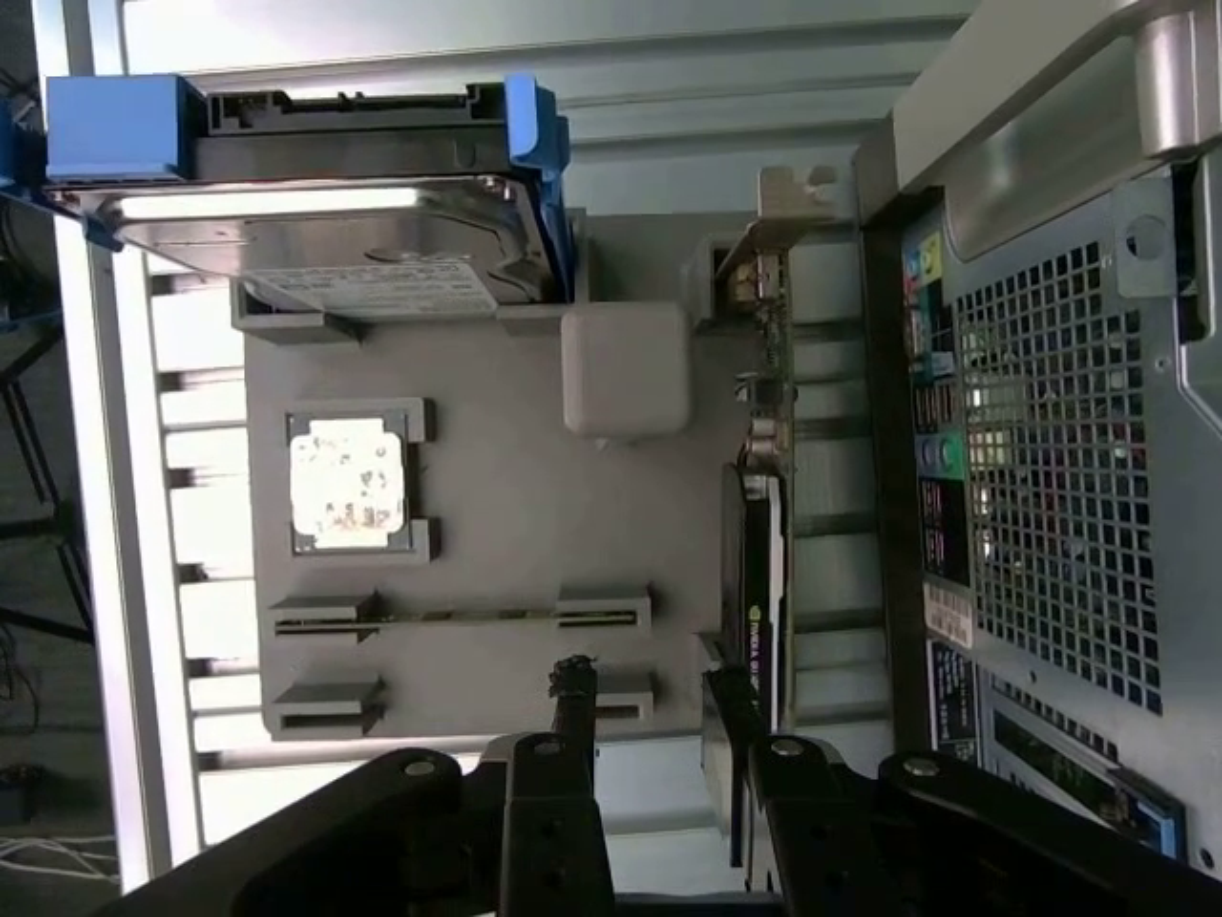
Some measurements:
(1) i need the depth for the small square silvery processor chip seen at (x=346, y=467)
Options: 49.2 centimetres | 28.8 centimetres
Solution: 28.8 centimetres
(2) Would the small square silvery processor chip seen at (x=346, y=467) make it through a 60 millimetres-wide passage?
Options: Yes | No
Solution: Yes
